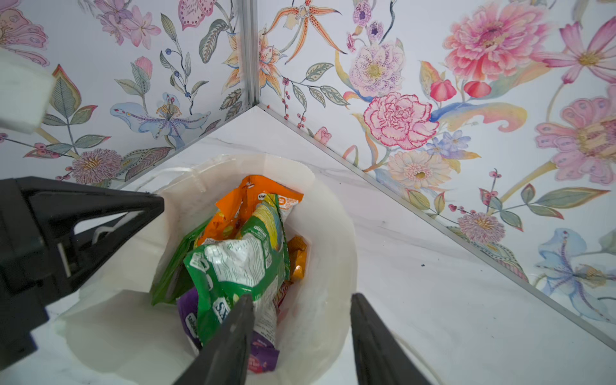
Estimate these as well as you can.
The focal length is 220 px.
the green packet seen at column 234, row 268 lateral side vs the fingertips = left
the green packet seen at column 234, row 268 along-axis offset from the gripper tips (inches) = 3
